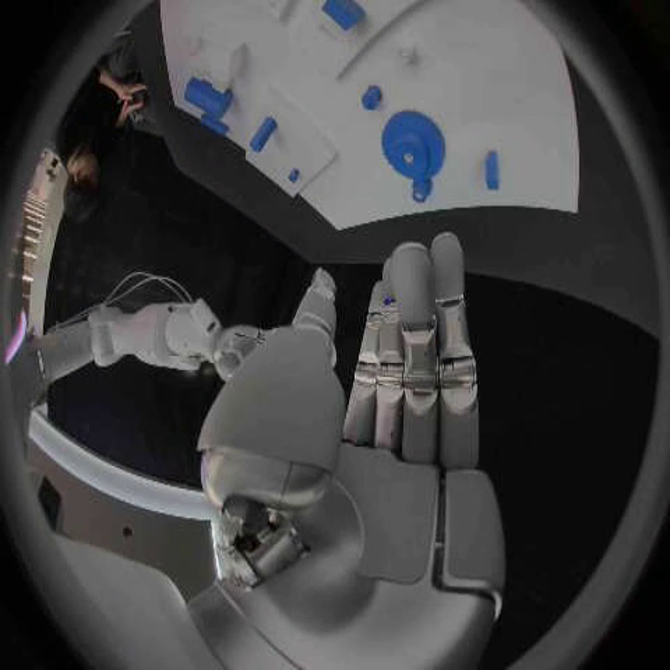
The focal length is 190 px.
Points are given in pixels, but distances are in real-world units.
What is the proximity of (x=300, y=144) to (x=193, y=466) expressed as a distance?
60.08 inches

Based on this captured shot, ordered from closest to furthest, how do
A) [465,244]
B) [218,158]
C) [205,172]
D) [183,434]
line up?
[465,244]
[218,158]
[205,172]
[183,434]

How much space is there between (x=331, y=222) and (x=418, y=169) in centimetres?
25.8

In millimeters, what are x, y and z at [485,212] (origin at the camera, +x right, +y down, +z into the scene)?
(172, -114, 160)

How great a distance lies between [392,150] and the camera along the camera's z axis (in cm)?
14.2

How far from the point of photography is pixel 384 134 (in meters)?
0.14

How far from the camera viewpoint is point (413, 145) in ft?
0.41

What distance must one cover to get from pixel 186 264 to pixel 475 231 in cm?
112.3

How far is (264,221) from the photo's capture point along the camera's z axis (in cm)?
56.6

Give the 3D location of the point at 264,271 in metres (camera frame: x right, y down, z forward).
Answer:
(-0.443, -0.313, 1.084)

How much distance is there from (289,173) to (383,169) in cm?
15.0

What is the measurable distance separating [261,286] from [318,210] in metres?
0.87

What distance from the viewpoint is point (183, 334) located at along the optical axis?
287mm

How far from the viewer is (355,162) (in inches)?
7.83

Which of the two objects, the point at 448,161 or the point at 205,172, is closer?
the point at 448,161

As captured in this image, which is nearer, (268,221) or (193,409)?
(268,221)

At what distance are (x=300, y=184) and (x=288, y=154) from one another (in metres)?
0.06

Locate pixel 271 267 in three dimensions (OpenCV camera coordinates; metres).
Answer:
(-0.402, -0.335, 1.095)

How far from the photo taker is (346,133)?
162mm

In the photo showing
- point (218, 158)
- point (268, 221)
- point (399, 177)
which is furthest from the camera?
point (268, 221)

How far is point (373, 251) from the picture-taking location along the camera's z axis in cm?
42.0

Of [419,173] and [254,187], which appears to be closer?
[419,173]

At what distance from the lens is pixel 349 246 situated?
461 mm
